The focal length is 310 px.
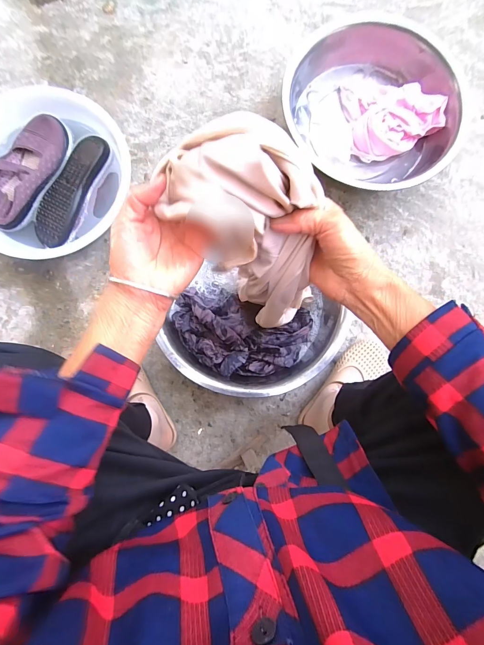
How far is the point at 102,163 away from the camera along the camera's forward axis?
624 mm

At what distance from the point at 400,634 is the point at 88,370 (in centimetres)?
25.4

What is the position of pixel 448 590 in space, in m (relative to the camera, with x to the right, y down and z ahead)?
(0.108, 0.141, 0.164)

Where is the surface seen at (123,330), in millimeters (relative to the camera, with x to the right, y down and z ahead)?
(-102, 7, 267)

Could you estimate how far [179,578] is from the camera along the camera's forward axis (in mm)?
214

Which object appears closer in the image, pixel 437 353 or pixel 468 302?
pixel 437 353

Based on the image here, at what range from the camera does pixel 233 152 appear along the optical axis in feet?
0.737

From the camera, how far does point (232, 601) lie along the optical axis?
197 mm

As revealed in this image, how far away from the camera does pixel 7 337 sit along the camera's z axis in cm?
65.9

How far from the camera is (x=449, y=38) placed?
76.3cm

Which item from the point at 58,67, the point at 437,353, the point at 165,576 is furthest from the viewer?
the point at 58,67

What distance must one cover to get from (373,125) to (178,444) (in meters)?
0.793

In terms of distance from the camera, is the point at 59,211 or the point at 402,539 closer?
the point at 402,539

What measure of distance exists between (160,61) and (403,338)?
2.745 ft

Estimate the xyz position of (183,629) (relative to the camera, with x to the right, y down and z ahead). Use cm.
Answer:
(-3.4, 18.2, 18.4)

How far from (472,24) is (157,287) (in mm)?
1087

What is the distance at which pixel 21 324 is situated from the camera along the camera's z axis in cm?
66.6

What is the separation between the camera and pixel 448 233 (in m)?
0.732

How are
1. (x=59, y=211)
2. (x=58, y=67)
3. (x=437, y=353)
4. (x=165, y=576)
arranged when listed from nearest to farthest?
(x=165, y=576), (x=437, y=353), (x=59, y=211), (x=58, y=67)

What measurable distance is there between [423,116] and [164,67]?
0.592 metres

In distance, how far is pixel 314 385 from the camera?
68.4 cm

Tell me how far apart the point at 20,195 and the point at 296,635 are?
29.38 inches

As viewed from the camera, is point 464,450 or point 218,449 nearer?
point 464,450
